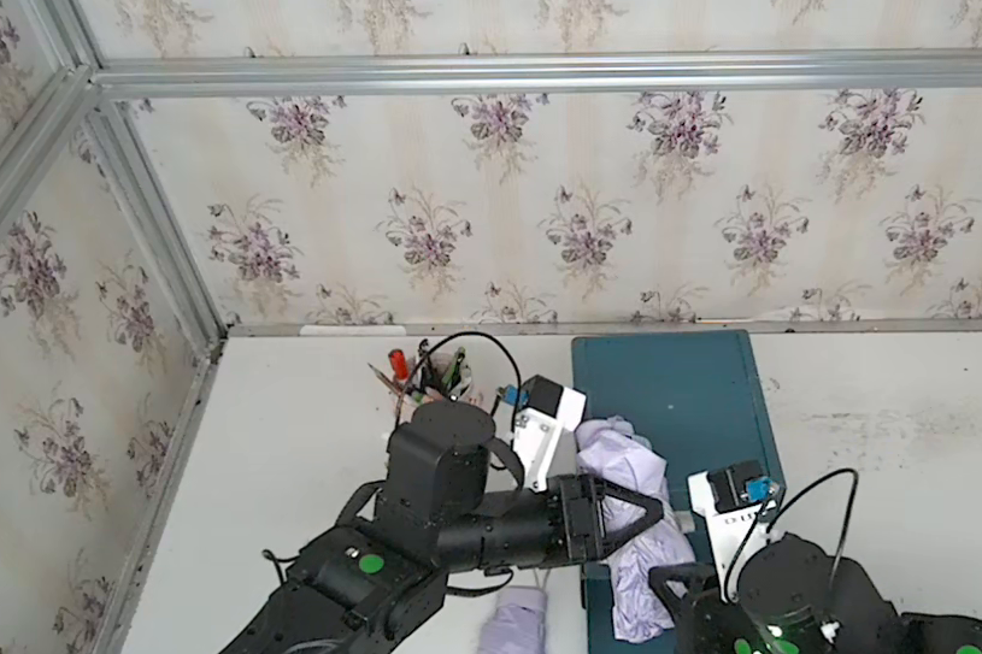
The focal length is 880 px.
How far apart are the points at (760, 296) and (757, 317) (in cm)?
3.9
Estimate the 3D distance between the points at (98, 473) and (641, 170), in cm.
73.3
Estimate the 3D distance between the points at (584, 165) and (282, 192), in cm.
37.9
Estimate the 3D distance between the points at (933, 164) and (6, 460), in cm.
107.9
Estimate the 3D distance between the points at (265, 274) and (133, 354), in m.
0.201
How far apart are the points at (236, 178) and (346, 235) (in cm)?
14.6
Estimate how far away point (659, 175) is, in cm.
109.8
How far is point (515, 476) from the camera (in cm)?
59.3
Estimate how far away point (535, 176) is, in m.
1.094
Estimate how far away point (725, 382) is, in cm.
87.9
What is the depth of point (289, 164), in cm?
107.6
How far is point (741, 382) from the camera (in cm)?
87.7
